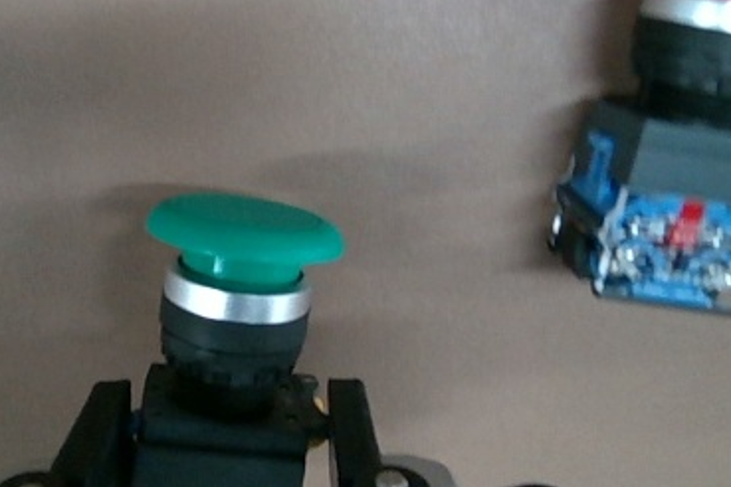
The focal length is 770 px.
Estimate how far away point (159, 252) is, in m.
0.18
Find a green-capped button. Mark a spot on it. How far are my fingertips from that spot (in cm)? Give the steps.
Where the fingertips would meet: at (227, 420), depth ~ 16.4 cm
Green-capped button: at (248, 246), depth ~ 14.5 cm
Forward = object depth - fingertip depth = 14.5 - 16.4 = -1.9 cm
Right of the fingertips ~ 0.5 cm
Down from the fingertips ~ -4.0 cm
Straight-line distance = sqrt(forward**2 + right**2 + down**2) = sqrt((-1.9)**2 + 0.5**2 + (-4.0)**2) = 4.5 cm
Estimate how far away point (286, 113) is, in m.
0.18
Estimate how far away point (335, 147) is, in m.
0.18
